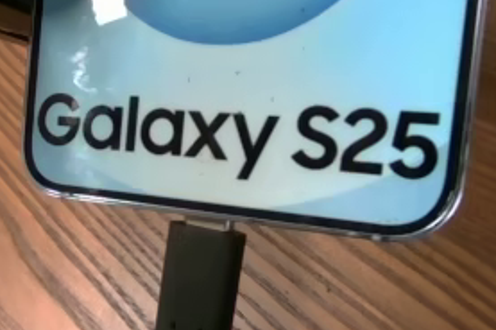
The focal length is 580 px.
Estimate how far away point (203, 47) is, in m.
0.088
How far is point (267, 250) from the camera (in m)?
0.227
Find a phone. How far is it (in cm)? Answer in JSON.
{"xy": [258, 4], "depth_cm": 8.5}
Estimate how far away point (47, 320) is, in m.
0.289
